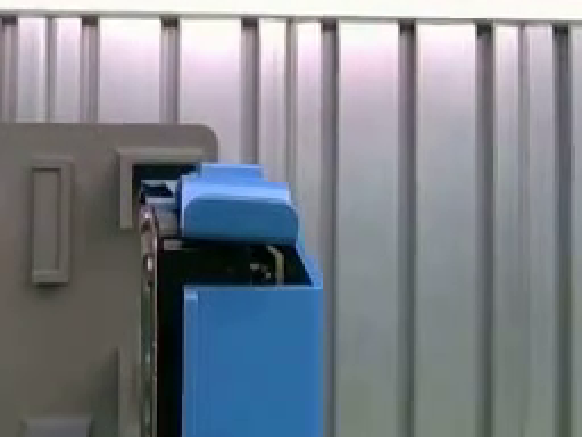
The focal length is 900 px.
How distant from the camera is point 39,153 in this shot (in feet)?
1.37

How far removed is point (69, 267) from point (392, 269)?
16.0cm

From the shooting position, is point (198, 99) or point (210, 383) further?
point (198, 99)

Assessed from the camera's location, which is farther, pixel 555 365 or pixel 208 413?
pixel 555 365

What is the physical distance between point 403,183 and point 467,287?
0.201ft

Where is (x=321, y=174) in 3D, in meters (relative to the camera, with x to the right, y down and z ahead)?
(0.014, -0.023, 0.456)

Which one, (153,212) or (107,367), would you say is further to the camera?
(107,367)

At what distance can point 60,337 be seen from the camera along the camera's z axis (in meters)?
0.43

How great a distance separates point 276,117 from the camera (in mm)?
449

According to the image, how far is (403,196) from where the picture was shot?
0.46 meters

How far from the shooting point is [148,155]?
42.2 centimetres

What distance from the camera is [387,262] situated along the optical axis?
0.46 metres

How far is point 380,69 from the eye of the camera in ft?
1.50

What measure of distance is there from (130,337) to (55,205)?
0.07m

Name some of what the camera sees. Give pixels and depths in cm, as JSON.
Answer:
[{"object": "disk", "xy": [248, 360], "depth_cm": 12.2}]

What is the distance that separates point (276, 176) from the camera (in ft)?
1.48

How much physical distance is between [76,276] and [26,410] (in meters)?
0.07

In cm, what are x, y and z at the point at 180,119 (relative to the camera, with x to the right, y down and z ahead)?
(-5.5, -4.9, 43.9)
